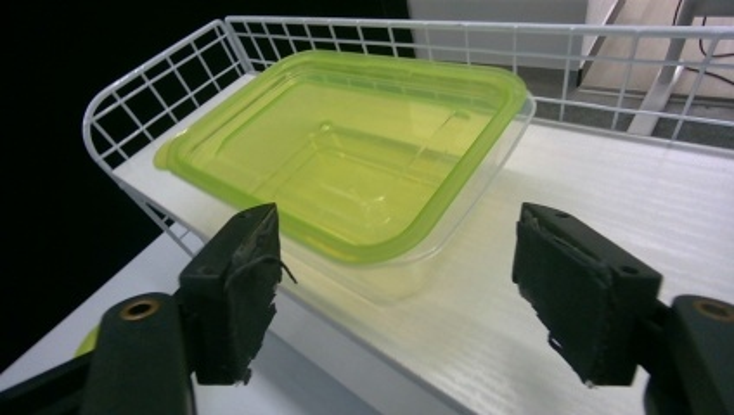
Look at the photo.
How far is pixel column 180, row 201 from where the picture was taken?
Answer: Around 24.2 centimetres
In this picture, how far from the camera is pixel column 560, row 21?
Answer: Around 141.9 centimetres
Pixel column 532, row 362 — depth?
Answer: Around 12.6 centimetres
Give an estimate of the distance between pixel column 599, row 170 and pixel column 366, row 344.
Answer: Around 13.1 centimetres
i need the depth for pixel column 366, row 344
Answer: Around 14.8 centimetres
